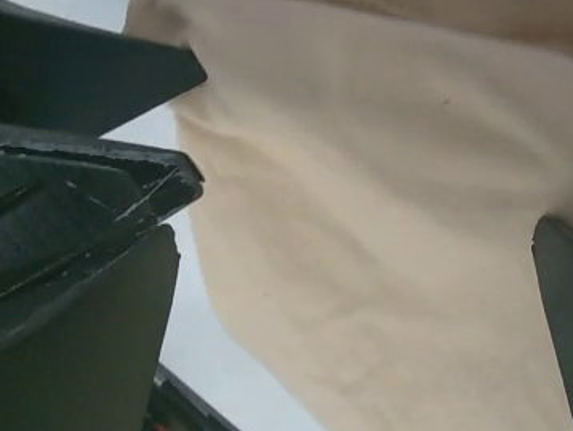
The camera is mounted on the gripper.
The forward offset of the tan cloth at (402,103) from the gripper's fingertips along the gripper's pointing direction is 6 centimetres.
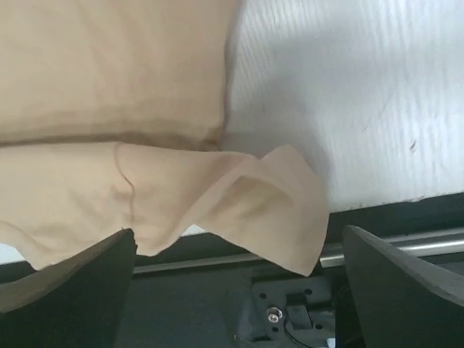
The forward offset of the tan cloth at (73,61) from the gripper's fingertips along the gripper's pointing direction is 16 centimetres.
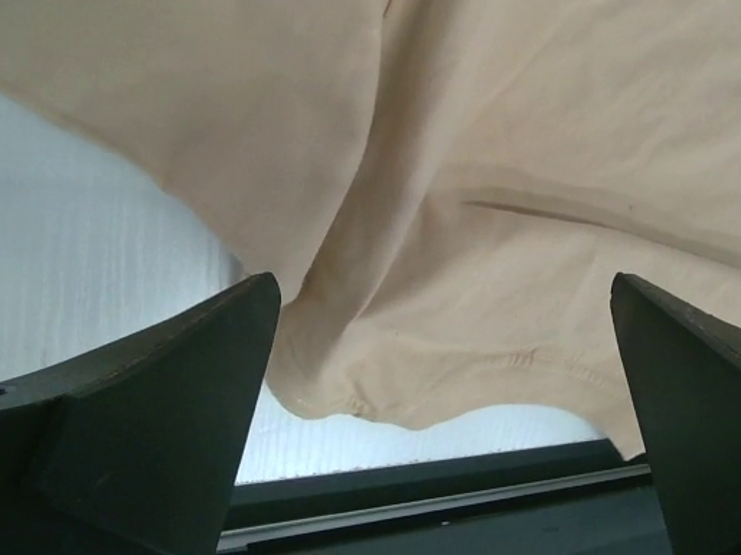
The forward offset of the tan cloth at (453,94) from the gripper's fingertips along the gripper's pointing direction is 12 centimetres.
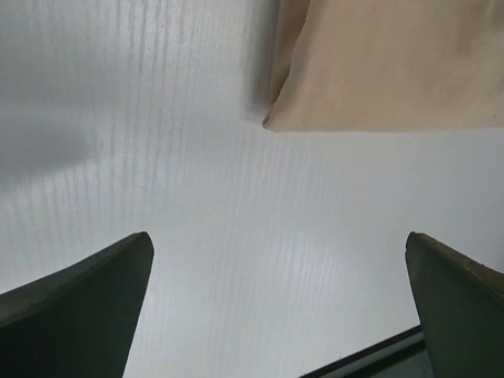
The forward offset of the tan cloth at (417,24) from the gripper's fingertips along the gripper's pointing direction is 11 centimetres.
